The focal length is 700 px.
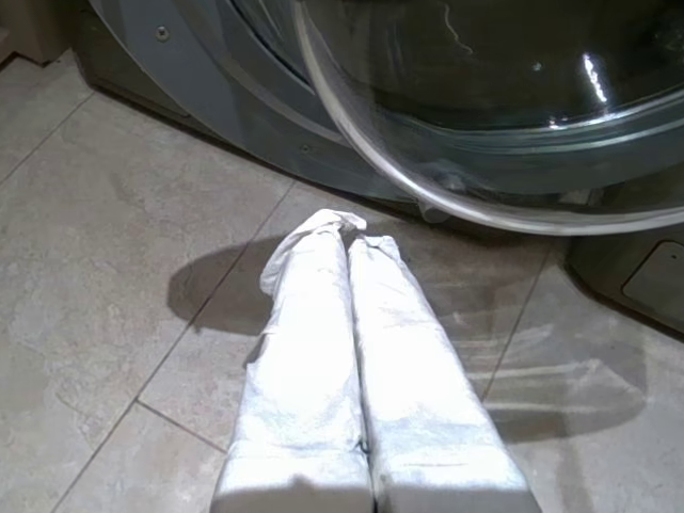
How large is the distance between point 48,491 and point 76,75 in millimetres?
627

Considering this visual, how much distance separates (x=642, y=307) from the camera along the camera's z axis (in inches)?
33.79

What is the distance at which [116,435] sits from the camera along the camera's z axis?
0.74 metres

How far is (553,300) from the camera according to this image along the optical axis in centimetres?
89.3

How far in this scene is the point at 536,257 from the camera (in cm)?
92.7

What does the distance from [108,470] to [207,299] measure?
0.771ft

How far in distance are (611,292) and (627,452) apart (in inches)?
7.57

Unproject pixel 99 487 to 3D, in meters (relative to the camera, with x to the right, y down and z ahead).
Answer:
(-0.259, 0.248, 0.711)

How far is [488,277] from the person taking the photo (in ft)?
2.96

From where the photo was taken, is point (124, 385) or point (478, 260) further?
point (478, 260)

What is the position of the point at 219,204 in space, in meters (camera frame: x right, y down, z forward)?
(-0.166, -0.070, 0.926)

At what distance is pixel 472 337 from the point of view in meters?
0.85

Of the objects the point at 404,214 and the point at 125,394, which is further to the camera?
the point at 404,214

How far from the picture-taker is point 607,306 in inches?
35.26

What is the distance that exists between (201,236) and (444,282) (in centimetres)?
31.8

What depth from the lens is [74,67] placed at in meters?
1.04

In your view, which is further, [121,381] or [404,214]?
[404,214]

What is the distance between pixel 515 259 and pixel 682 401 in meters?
0.25

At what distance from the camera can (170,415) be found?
0.76 m

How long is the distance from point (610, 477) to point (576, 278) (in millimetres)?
257

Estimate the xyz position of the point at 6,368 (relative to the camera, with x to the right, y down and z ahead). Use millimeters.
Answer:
(-391, 130, 772)
